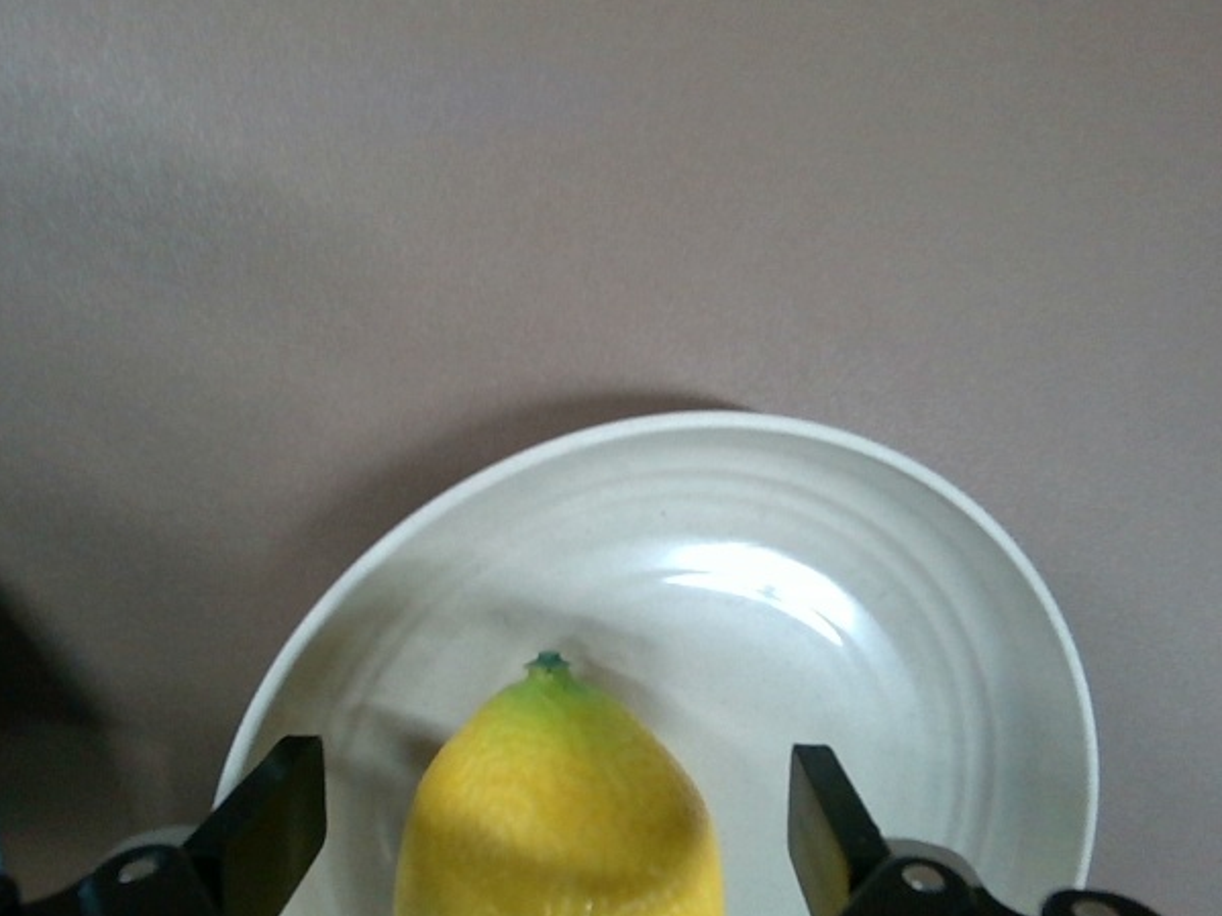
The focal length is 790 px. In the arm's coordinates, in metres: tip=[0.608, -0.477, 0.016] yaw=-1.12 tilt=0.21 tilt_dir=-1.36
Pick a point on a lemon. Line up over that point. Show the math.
Lemon: at (557, 821)
Spot straight below the gripper: (558, 781)
Offset right in the image ≈ -0.005 m
Offset up in the image ≈ 0.011 m (measured in the arm's xy plane; from this camera angle, the point appears below the landing spot)
Image right, in the arm's axes = (cos(yaw), sin(yaw)) = (cos(-1.12), sin(-1.12)) = (0.436, -0.900)
Image up, in the arm's axes = (-sin(yaw), cos(yaw)) = (0.900, 0.436)
Move = offset right × image right + offset up × image up = -0.005 × (0.436, -0.900) + 0.011 × (0.900, 0.436) = (0.008, 0.009) m
Goal = tip + move = (0.608, -0.477) + (0.008, 0.009) = (0.616, -0.468) m
Distance to move = √(0.008² + 0.009²) = 0.012 m
Already lined up (within 0.02 m)? 0.012 < 0.02, so yes
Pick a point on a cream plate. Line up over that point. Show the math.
Cream plate: at (929, 594)
Spot straight below the gripper: (558, 781)
Offset right in the image ≈ 0.088 m
Offset up in the image ≈ 0.032 m
Image right, in the arm's axes = (cos(yaw), sin(yaw)) = (cos(-1.12), sin(-1.12)) = (0.436, -0.900)
Image up, in the arm's axes = (-sin(yaw), cos(yaw)) = (0.900, 0.436)
Move = offset right × image right + offset up × image up = 0.088 × (0.436, -0.900) + 0.032 × (0.900, 0.436) = (0.067, -0.065) m
Goal = tip + move = (0.608, -0.477) + (0.067, -0.065) = (0.675, -0.542) m
Distance to move = √(0.067² + (-0.065)²) = 0.093 m
Already lined up (within 0.02 m)? 0.093 ≥ 0.02, so no
